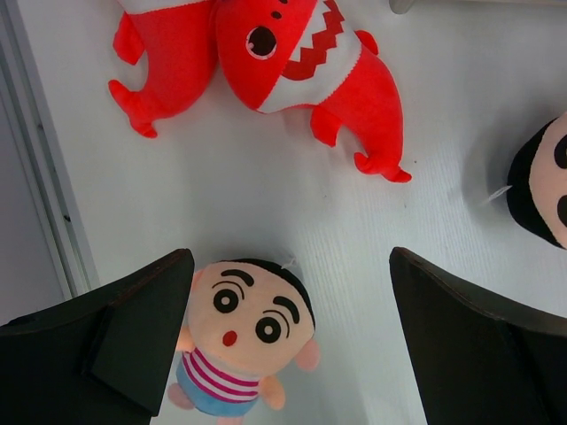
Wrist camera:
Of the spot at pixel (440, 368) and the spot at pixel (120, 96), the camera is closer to the spot at pixel (440, 368).
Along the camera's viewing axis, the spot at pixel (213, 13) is 29.5 centimeters out.
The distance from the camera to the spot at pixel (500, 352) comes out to 7.0 centimeters.
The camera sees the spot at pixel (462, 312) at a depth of 8.6 centimeters.
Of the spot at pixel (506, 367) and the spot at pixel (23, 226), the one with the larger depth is the spot at pixel (23, 226).
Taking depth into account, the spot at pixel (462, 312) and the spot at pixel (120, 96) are 34.2 centimeters apart.
